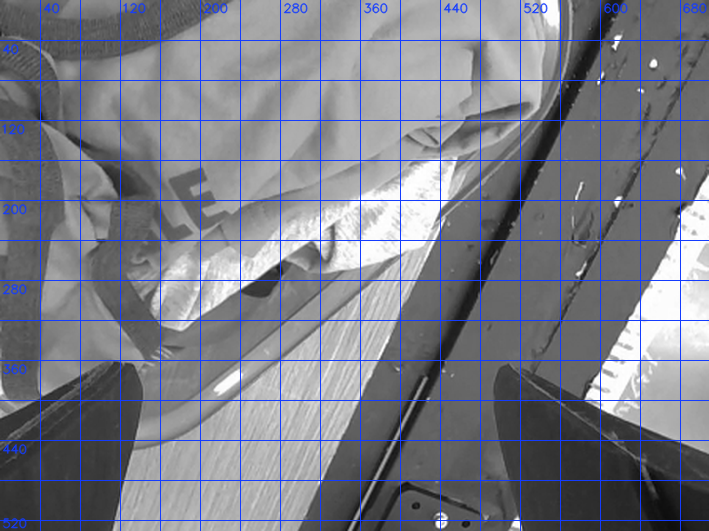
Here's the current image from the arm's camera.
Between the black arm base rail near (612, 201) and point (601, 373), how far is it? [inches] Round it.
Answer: Roughly 5 inches in a straight line.
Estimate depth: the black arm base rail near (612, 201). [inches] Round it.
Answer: Depth: 16 inches.
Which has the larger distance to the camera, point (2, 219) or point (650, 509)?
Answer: That's point (2, 219).
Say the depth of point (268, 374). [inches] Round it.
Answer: That's 16 inches.
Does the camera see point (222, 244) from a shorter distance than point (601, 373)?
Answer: yes
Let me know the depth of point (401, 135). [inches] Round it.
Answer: Roughly 10 inches.
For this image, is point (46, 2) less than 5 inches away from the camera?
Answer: no
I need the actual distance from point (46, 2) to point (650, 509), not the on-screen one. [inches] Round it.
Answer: About 11 inches apart.
